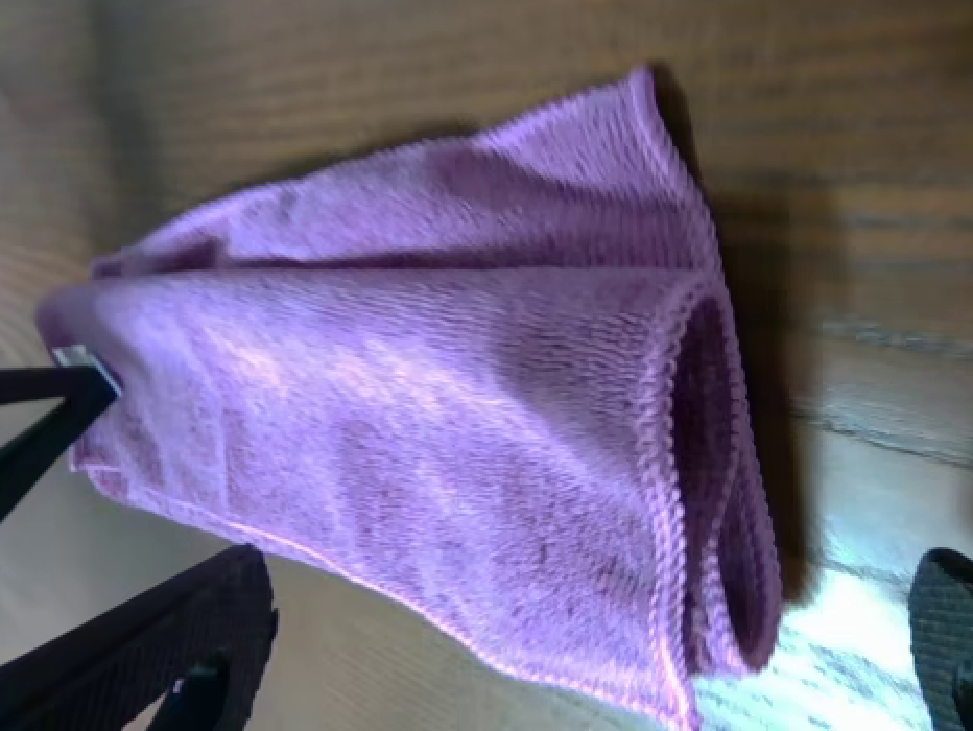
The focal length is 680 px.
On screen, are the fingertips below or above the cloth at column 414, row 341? Below.
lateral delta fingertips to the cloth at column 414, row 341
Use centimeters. Left by 3.3 cm.
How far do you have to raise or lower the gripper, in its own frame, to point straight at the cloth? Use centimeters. Up by 1.7 cm.
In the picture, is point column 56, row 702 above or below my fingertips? Below.
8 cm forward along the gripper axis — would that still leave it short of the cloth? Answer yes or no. No.
